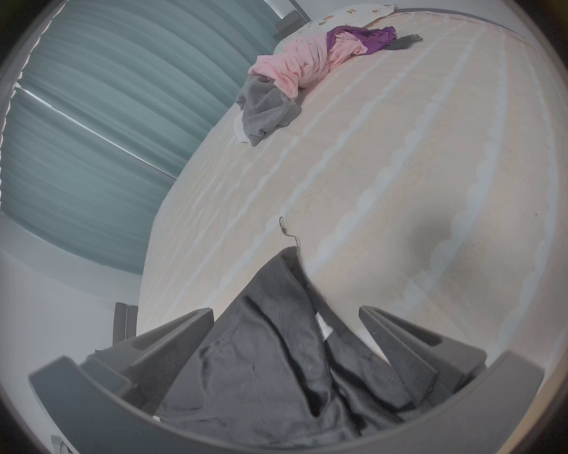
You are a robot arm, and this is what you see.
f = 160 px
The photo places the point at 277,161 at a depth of 10 in.
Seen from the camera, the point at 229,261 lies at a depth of 9 in.
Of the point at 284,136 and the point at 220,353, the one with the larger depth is the point at 284,136.
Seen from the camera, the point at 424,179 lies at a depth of 4 in.
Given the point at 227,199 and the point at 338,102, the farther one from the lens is the point at 227,199.
